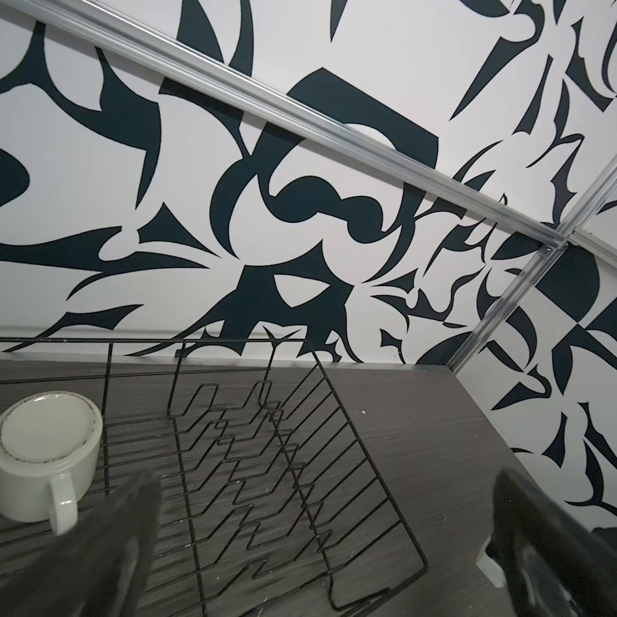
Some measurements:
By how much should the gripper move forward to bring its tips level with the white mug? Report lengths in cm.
15.7
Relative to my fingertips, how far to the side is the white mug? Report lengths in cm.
24.5 to the left
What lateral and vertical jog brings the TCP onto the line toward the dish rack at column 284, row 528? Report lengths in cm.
4.6 to the left and 36.6 down
